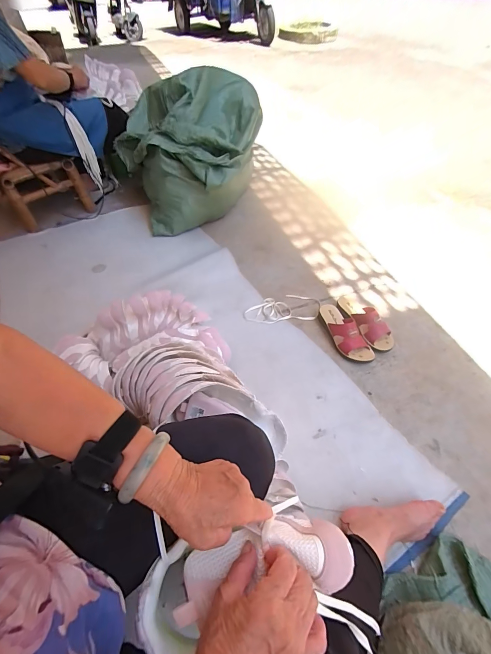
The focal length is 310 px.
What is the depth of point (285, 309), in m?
1.027
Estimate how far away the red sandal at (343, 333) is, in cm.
92.9
